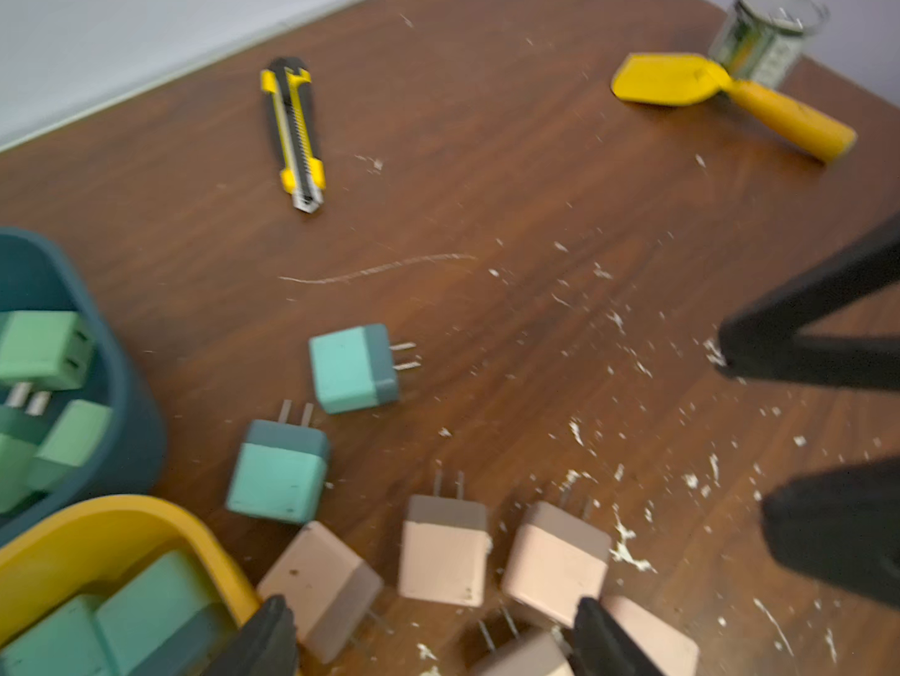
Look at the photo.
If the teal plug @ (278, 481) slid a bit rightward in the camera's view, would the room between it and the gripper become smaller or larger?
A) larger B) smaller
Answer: B
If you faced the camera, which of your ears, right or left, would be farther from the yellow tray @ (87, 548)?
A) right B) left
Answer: B
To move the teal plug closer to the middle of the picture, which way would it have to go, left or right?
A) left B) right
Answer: B
